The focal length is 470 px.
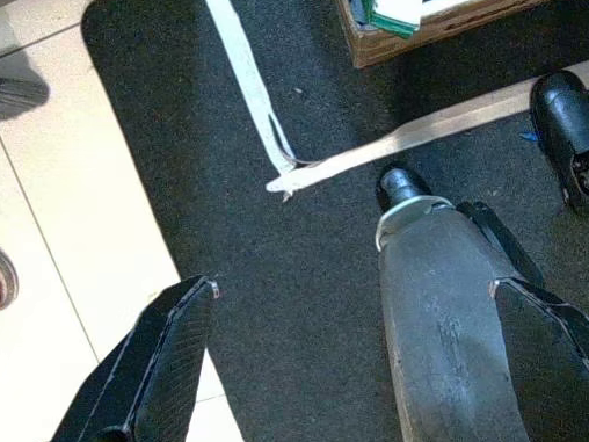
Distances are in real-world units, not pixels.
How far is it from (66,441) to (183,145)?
1.932 ft

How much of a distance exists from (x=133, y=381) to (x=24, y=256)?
0.724 meters

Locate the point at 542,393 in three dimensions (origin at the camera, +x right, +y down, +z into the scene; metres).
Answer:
(0.047, 0.033, 0.086)

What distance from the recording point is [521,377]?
0.318 ft

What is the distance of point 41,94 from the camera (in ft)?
2.136

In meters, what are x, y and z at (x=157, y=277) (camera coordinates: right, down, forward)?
(-0.191, 0.080, 0.670)

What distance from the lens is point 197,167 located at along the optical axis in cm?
63.0

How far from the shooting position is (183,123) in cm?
62.4

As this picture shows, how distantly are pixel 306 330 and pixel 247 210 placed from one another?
179mm

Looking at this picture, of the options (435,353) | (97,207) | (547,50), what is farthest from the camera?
(97,207)

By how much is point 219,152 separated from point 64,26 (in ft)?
0.858

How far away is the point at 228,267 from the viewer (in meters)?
0.643

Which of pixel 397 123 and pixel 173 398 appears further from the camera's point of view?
pixel 397 123

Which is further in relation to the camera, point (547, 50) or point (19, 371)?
point (19, 371)

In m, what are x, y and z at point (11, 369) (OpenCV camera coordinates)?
(-0.431, 0.226, 0.736)

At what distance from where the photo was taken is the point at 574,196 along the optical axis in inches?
21.94

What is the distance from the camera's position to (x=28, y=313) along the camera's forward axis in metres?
0.714

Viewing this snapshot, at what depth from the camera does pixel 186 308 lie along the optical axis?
0.297 feet

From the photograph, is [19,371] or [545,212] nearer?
[545,212]

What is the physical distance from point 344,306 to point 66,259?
401 mm

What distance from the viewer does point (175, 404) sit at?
8.1 cm

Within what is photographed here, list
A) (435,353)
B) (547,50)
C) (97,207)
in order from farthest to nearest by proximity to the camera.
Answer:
(97,207) → (547,50) → (435,353)

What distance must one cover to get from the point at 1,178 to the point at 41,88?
14.1 cm
